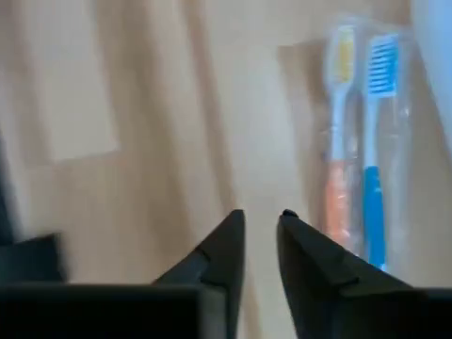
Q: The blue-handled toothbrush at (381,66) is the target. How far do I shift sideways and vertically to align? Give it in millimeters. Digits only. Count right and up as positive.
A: (+63, +51)
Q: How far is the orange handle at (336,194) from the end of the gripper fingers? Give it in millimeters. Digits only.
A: 67
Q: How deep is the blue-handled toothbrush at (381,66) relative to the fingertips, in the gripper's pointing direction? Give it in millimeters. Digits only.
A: 64
